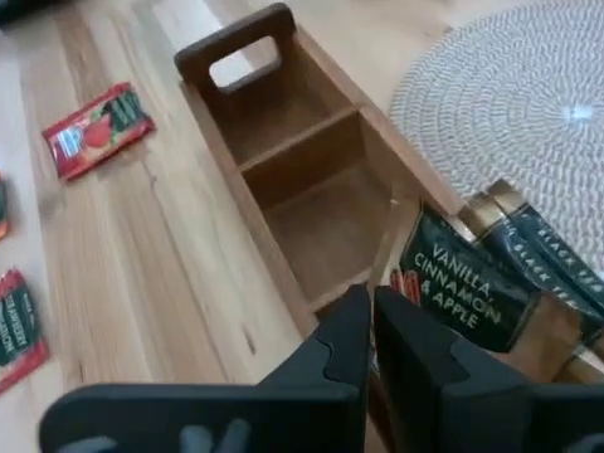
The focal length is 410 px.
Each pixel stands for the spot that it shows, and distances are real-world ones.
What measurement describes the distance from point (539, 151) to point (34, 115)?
0.37 m

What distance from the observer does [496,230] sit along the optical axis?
0.414ft

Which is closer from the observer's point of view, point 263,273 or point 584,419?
point 584,419

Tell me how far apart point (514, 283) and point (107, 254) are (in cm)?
22.4

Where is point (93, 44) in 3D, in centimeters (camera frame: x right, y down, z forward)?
(-18.6, -16.3, 38.0)

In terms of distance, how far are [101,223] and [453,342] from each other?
248mm

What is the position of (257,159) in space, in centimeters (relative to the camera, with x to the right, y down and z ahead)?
(-2.0, -3.1, 19.3)

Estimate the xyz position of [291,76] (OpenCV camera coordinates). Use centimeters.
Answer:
(-0.6, -9.2, 25.1)

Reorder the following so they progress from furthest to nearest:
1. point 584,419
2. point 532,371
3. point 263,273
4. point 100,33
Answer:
point 100,33, point 263,273, point 532,371, point 584,419

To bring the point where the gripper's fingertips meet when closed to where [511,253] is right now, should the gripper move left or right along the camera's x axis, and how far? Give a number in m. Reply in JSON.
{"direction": "right", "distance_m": 0.046}

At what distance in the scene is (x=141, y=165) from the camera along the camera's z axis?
0.28 meters

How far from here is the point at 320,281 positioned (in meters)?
0.20

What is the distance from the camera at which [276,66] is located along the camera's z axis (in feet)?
0.81

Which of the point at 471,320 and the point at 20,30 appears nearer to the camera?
the point at 471,320

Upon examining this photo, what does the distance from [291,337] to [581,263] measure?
127 millimetres

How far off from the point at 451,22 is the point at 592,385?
0.30 metres

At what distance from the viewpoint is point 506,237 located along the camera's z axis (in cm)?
12.4

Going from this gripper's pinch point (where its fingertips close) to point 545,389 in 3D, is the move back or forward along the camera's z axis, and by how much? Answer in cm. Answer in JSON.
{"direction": "back", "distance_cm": 7.3}

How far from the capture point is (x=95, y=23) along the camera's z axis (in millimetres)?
400

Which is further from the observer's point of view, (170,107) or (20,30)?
(20,30)

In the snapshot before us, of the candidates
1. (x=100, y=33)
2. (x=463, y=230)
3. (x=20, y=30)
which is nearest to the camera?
(x=463, y=230)

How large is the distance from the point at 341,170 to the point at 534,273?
0.12 m

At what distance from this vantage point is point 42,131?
32.2cm

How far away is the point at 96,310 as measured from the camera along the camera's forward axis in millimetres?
232

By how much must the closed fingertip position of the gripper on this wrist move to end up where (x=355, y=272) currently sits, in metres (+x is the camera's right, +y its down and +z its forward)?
(0.008, 0.003, 0.090)

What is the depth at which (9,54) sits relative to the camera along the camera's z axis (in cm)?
40.7

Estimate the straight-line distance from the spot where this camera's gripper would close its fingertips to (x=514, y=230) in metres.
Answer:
0.05
